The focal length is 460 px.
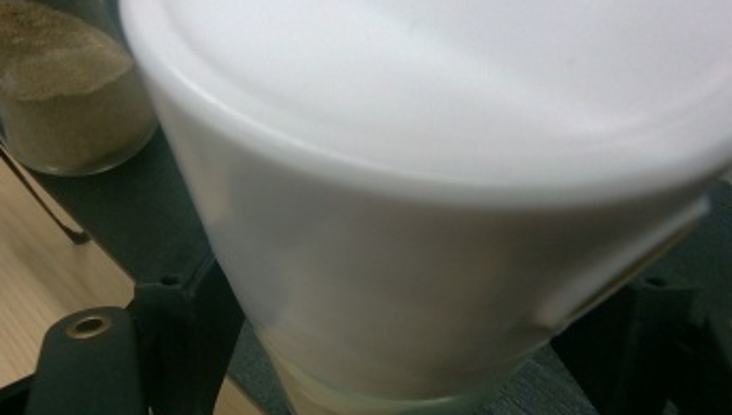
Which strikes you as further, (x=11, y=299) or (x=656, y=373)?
(x=11, y=299)

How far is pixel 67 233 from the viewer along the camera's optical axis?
0.410 meters

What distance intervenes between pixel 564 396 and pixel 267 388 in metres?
0.091

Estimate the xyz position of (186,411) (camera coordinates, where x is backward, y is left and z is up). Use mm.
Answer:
(-73, 29, -33)

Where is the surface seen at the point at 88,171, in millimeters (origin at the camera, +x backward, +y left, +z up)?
(-181, 112, 15)

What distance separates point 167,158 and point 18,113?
0.054m

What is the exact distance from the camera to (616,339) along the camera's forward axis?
0.244 feet

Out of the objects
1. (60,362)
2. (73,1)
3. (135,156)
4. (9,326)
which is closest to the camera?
(60,362)

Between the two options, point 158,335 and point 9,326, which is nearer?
point 158,335

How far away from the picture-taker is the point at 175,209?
0.577ft

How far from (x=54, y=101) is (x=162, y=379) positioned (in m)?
0.134

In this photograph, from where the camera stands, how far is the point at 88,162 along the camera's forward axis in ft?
0.584

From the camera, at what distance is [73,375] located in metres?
0.054

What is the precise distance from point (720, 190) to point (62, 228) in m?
0.479

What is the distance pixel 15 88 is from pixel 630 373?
0.192 metres

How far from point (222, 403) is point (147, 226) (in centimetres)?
21.0

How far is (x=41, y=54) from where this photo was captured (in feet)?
0.489

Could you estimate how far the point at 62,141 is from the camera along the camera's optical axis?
0.169 metres

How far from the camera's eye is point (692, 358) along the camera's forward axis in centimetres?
6.9

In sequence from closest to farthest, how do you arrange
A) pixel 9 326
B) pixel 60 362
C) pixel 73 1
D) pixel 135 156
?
1. pixel 60 362
2. pixel 73 1
3. pixel 135 156
4. pixel 9 326

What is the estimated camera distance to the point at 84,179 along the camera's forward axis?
185 mm

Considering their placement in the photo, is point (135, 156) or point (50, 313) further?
point (50, 313)

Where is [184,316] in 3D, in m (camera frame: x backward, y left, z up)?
(-0.068, 0.027, -0.016)
